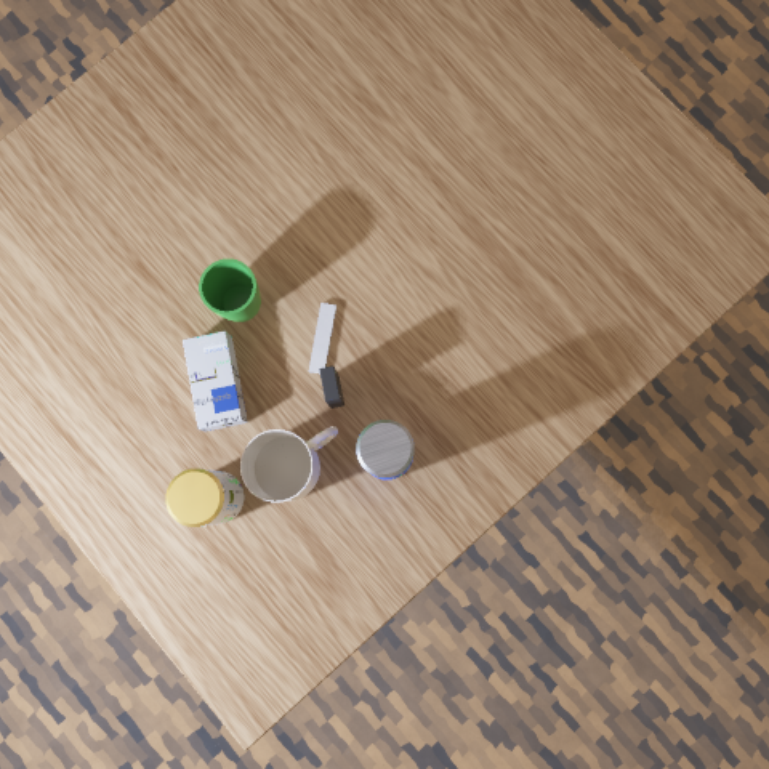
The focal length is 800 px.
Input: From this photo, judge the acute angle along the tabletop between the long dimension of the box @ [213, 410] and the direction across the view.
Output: 78°.
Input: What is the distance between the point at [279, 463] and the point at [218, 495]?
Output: 13.1 centimeters.
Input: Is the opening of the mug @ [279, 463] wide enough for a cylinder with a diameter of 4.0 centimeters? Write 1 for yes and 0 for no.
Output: 1
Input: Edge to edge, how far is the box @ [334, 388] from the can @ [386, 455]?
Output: 5.0 centimeters.
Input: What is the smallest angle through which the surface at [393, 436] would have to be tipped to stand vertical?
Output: 89°.
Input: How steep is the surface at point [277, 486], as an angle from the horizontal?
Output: 1°.
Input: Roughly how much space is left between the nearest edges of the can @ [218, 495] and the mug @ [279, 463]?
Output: 1.9 centimeters.
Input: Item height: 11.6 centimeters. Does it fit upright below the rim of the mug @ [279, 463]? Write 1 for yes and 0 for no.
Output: 0
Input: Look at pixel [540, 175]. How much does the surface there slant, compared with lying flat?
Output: 0°.
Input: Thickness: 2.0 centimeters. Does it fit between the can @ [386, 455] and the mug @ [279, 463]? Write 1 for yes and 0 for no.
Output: 1
